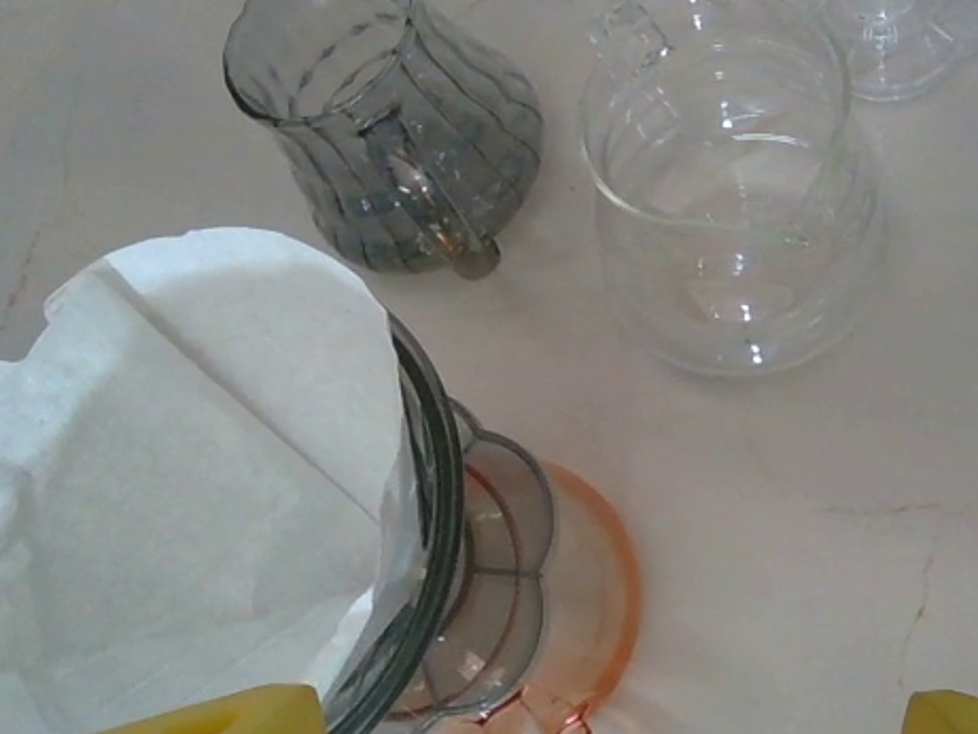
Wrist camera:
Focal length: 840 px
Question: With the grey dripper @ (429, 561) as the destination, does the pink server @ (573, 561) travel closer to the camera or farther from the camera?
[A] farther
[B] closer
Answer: [B]

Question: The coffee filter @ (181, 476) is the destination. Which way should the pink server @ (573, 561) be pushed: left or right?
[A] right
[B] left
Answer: [B]

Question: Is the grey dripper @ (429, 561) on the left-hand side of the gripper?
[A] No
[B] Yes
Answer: [B]

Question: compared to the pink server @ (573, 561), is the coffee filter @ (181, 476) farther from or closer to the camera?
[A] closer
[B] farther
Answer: [A]

